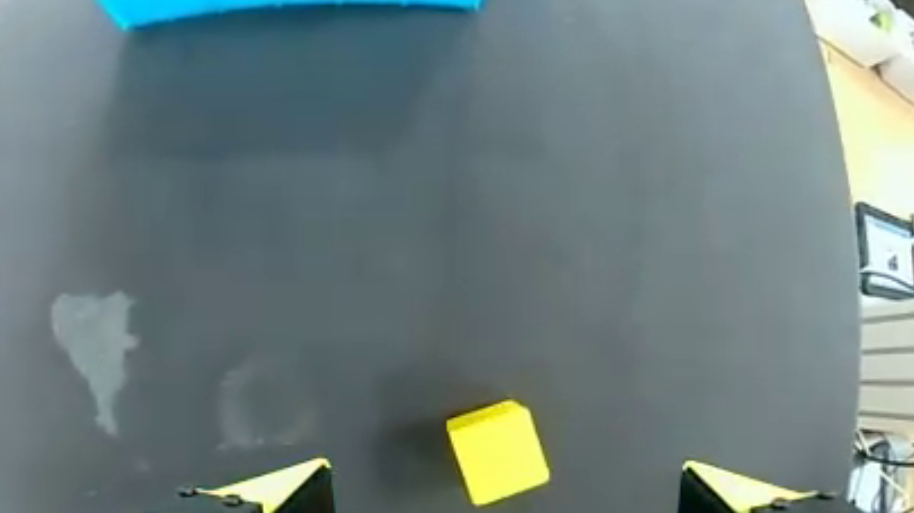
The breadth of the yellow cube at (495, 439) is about 1.2 inches.
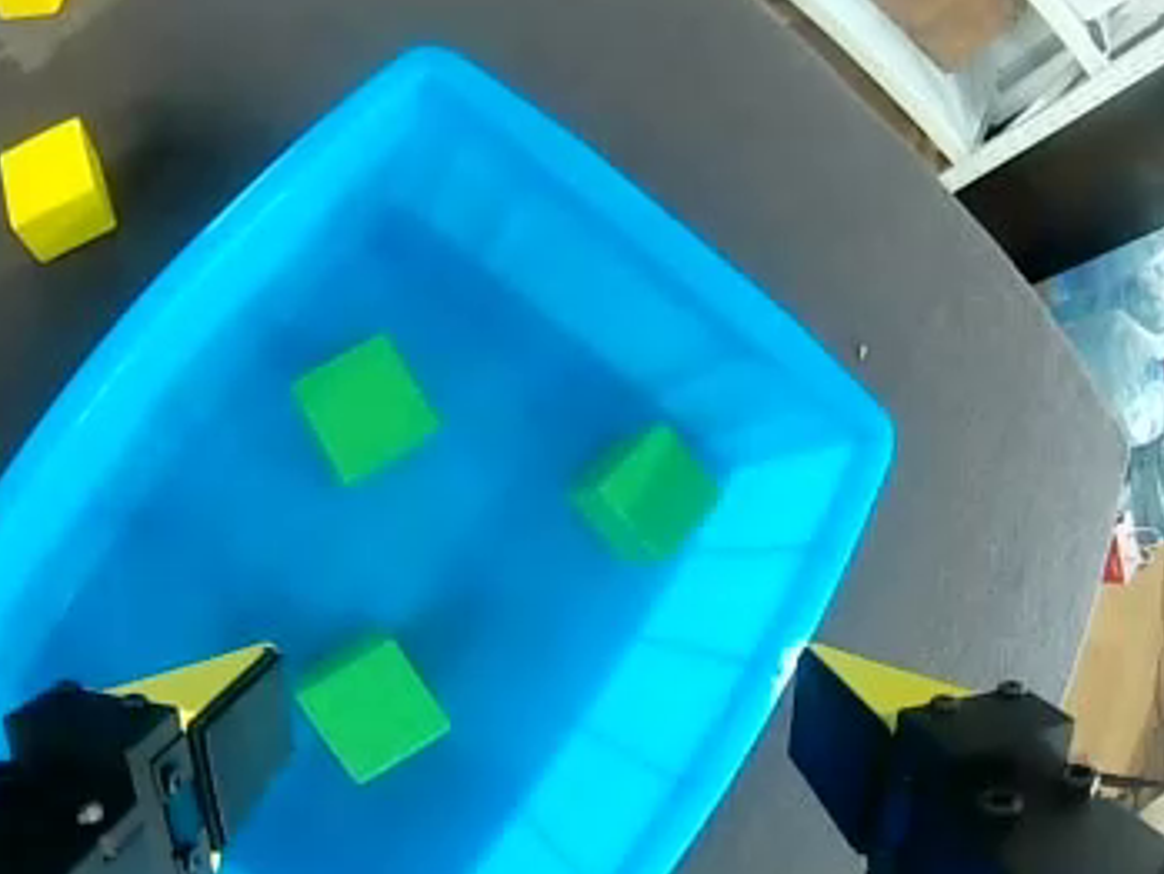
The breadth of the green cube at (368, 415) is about 1.1 inches.
